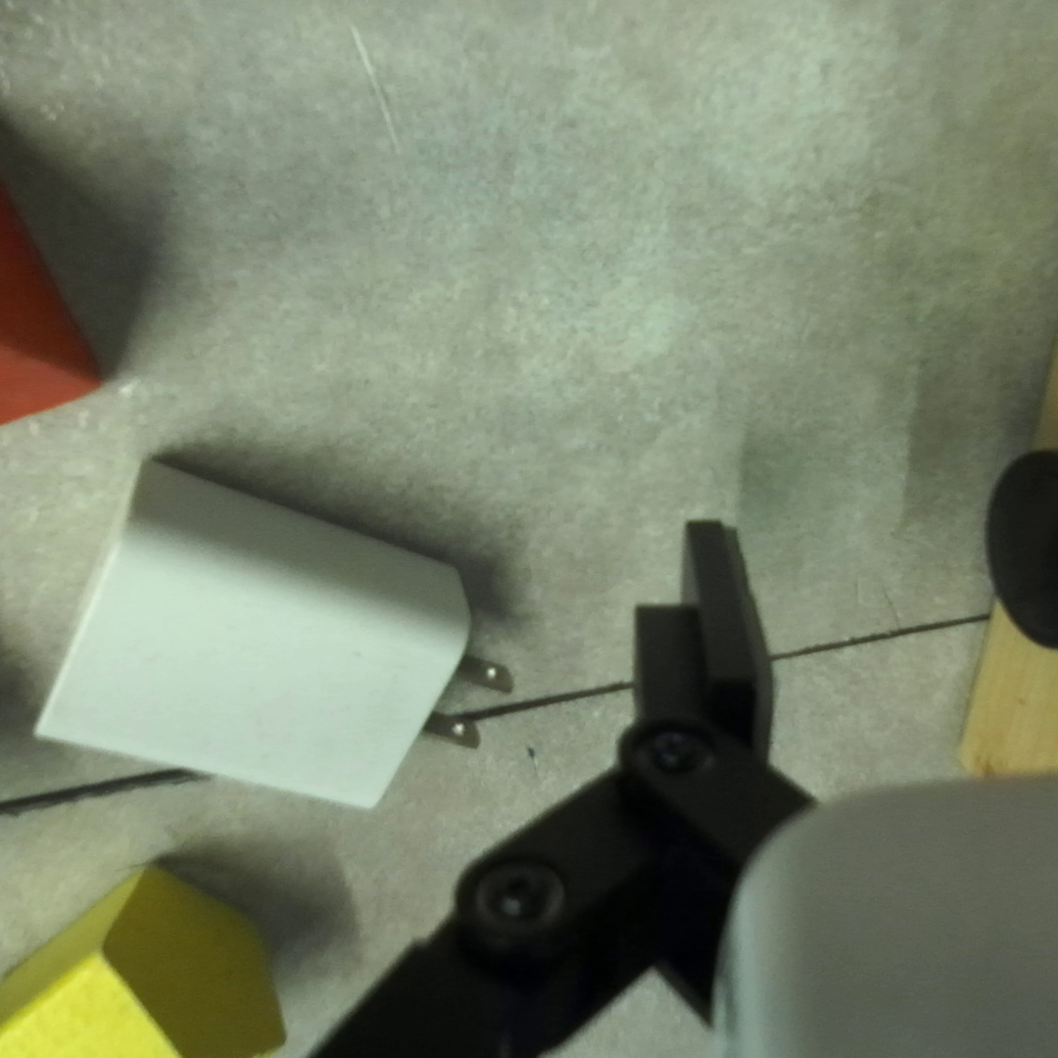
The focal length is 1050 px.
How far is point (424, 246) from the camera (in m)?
0.155
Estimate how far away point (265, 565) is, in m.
0.148
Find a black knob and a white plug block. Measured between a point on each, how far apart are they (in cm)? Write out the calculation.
Black knob: pixel (1057, 548), depth ≈ 16.5 cm
White plug block: pixel (264, 636), depth ≈ 15.0 cm
Difference in the image plane ≈ 12.1 cm
Depth difference = 16.5 - 15.0 = 1.5 cm
Total distance = √(difference in the image plane² + depth difference²) = √(12.1² + 1.5²) = 12.2 cm
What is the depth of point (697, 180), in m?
0.161
